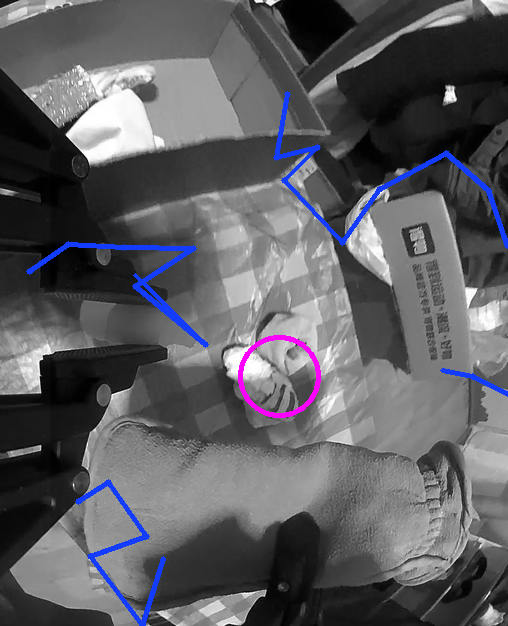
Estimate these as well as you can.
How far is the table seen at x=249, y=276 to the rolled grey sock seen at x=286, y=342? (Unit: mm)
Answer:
roughly 76 mm
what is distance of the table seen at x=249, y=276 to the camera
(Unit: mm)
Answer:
Roughly 288 mm from the viewpoint.
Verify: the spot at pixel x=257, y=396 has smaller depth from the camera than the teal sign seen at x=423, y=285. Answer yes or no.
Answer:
yes
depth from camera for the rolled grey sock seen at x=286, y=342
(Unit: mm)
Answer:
The depth is 266 mm.
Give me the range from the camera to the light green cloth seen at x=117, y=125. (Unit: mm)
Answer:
It's about 184 mm away.
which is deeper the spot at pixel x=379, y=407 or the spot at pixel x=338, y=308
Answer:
My answer is the spot at pixel x=379, y=407.
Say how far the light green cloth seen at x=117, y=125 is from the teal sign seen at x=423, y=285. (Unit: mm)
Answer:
They're about 488 mm apart.
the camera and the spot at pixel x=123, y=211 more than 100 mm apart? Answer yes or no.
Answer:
yes
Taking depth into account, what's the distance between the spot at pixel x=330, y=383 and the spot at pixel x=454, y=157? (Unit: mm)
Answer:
The distance is about 504 mm.
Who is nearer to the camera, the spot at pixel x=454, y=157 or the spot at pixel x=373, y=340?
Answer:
The spot at pixel x=454, y=157 is nearer the lens.
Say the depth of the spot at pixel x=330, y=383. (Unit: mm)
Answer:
I'd estimate 336 mm.
